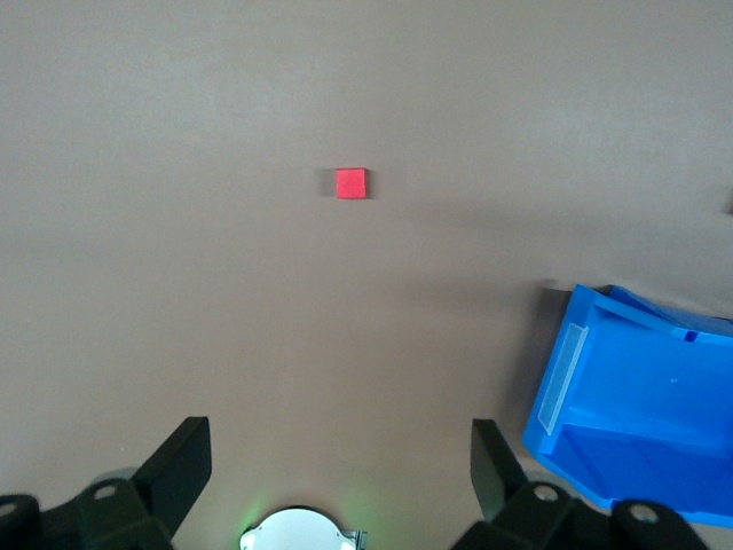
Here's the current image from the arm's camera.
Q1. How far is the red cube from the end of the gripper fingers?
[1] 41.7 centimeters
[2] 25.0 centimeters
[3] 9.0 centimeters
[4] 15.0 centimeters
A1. [1] 41.7 centimeters

